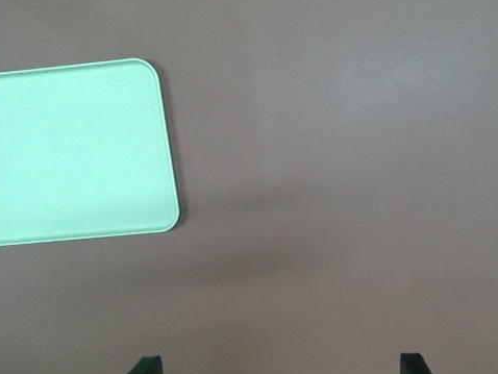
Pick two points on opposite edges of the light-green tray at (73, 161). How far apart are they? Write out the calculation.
Physical size ~ 26.7 cm
Edge pixels: (61, 67), (77, 238)
Apparent size = sqrt((77 - 61)**2 + (238 - 67)**2) = 172 px
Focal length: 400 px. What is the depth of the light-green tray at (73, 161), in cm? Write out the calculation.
Depth = focal length * physical size / apparent size = 400 * 26.7 / 172 = 62.1 cm
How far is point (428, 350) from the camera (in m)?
0.680
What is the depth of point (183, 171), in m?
0.633
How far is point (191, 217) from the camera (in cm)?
64.8
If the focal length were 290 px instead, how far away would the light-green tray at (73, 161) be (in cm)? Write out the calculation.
Depth = focal length * physical size / apparent size = 290 * 26.7 / 172 = 45.0 cm
